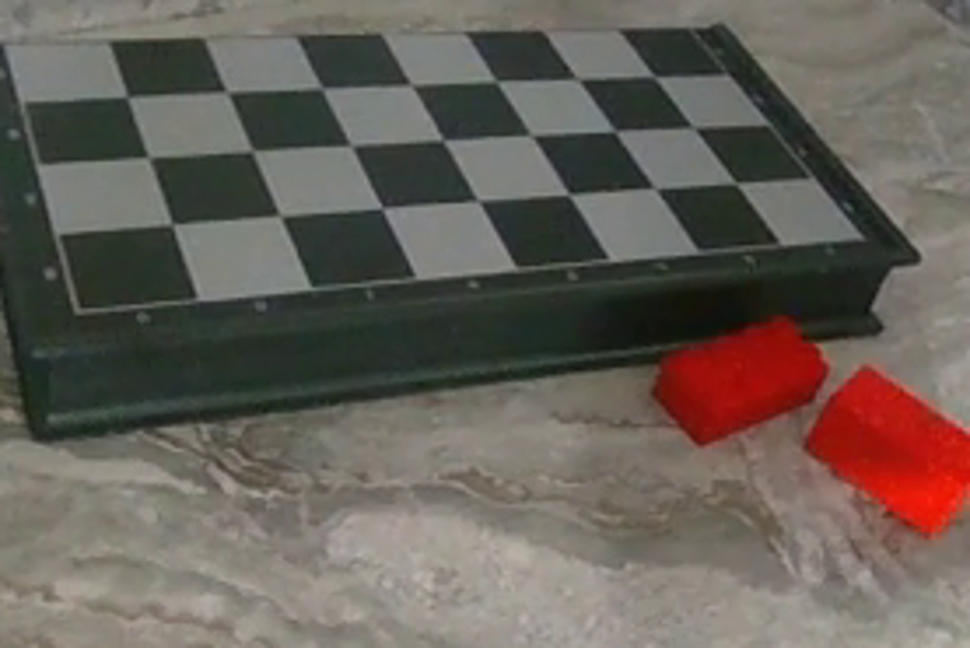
Would you be wrong to say the red block seen at (873, 436) is in neither the centre nor the left of the picture? no
If the camera turned away from the red block seen at (873, 436) by mistake, from which edge of the view would the red block seen at (873, 436) leave, left or right? right
